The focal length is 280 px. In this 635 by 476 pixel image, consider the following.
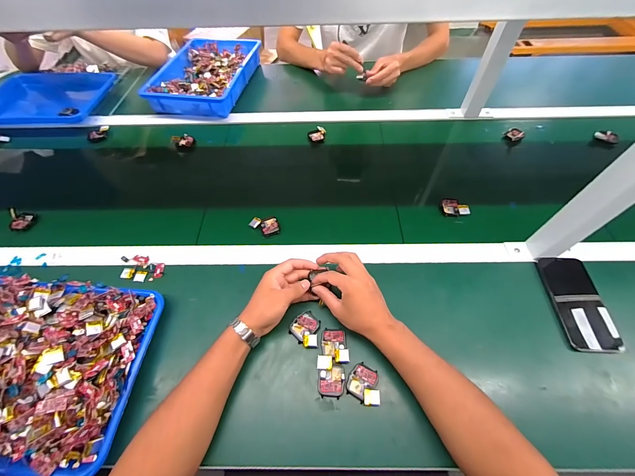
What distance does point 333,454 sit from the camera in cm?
36.9

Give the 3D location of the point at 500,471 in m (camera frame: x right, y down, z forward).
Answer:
(0.197, 0.251, 0.300)

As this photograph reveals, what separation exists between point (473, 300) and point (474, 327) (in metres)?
0.05

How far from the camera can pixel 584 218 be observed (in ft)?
1.34

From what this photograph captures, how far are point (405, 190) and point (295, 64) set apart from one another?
681mm

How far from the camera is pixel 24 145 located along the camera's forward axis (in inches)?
30.30

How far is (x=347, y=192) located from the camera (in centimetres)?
134.3

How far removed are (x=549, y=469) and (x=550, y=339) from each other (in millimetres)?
198

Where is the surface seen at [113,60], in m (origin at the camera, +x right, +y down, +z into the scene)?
(-0.675, -0.586, 0.922)

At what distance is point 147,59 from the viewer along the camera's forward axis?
825 millimetres

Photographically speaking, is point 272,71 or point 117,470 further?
point 272,71

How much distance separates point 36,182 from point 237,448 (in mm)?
1240

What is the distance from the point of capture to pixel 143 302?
45.3 centimetres

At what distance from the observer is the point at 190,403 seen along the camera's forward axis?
0.35 m

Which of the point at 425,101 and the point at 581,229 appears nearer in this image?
the point at 581,229

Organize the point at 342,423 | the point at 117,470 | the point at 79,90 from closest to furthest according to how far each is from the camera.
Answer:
the point at 117,470
the point at 342,423
the point at 79,90

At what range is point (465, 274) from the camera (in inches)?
19.56

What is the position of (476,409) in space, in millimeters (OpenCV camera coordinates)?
(189, 204, 332)

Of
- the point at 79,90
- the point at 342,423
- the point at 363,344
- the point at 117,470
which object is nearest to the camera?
the point at 117,470

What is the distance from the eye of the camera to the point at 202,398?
354mm

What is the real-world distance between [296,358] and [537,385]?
13.80 inches

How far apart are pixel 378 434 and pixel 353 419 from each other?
37 mm
